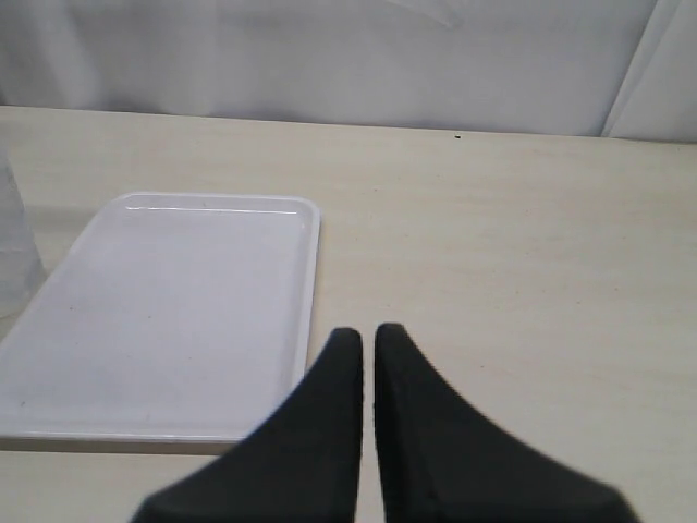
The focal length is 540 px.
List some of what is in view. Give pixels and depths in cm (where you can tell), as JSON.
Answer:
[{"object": "tray", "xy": [164, 316], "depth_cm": 40.0}, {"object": "clear container", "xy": [13, 251]}]

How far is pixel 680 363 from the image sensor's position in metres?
0.373

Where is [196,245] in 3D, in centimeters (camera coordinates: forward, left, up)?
(47.3, 13.2, -0.5)

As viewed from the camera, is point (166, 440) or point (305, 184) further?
point (305, 184)

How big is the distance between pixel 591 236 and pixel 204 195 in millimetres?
367

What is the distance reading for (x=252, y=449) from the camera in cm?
6.8

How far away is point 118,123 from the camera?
2.274ft

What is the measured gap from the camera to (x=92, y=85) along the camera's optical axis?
0.713 metres

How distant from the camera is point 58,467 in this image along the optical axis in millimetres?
301

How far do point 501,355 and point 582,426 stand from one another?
66 millimetres

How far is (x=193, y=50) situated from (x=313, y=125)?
0.172 meters

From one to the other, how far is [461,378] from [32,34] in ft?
2.173

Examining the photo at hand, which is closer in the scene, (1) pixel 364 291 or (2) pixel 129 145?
(1) pixel 364 291

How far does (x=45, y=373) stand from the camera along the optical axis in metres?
0.354

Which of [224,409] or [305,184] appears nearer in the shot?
[224,409]

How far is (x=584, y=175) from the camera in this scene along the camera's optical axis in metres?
0.597

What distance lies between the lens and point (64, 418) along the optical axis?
1.069ft

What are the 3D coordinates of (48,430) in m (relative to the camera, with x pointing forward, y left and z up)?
(0.317, 0.175, -0.112)
